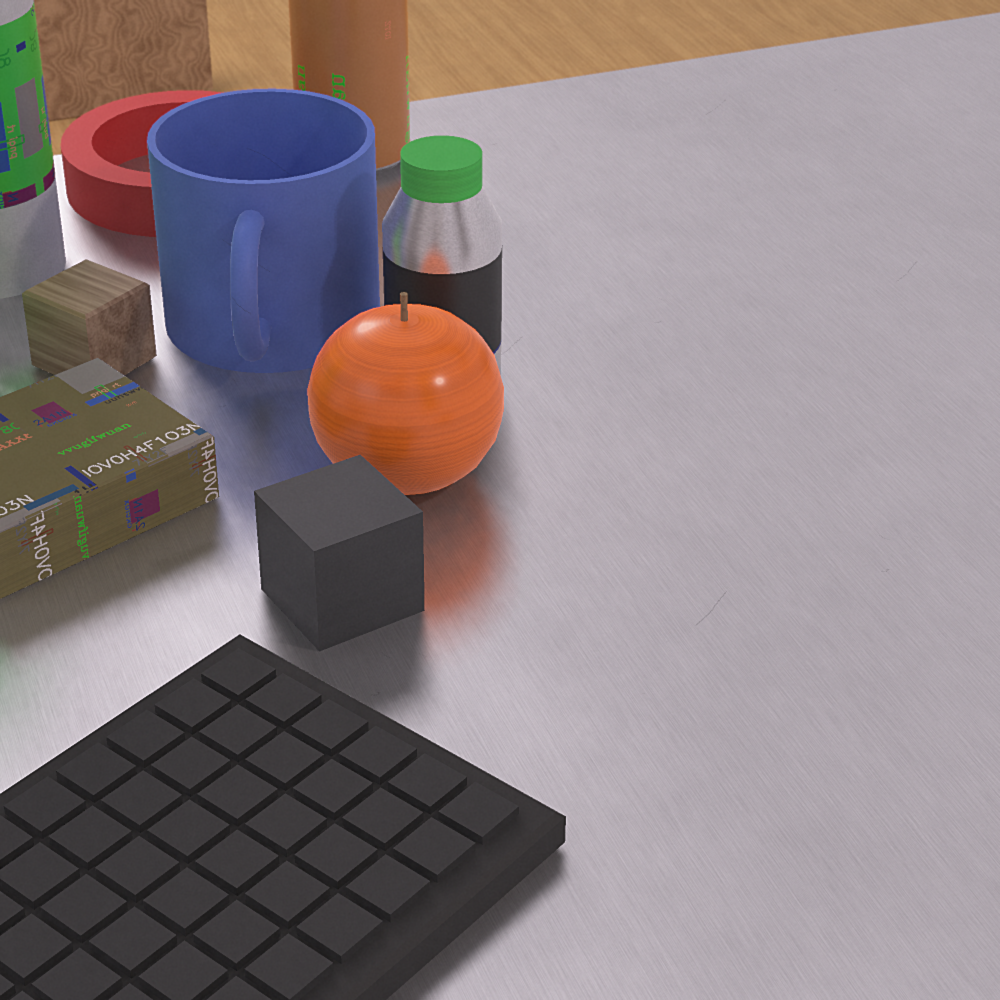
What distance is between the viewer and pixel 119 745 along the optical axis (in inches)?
23.64

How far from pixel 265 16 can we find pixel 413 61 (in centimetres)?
33.4

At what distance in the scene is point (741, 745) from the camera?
0.628 m

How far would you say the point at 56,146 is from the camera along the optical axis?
3204 millimetres

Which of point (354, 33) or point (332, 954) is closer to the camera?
point (332, 954)

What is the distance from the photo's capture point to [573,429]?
0.774 meters

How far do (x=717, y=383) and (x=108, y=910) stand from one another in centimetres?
35.3

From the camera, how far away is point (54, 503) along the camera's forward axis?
0.684 m

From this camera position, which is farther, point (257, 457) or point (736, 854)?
point (257, 457)

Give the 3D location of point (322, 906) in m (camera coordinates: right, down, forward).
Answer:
(-0.047, 0.108, 0.548)

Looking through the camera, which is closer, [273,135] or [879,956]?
[879,956]

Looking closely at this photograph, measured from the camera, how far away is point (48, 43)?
3.207m

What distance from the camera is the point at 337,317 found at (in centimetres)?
80.5

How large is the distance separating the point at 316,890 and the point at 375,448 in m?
0.193

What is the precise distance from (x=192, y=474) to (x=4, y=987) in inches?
9.36

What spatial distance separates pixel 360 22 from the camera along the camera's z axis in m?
0.906

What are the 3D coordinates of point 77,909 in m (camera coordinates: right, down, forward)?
(-0.112, 0.108, 0.546)
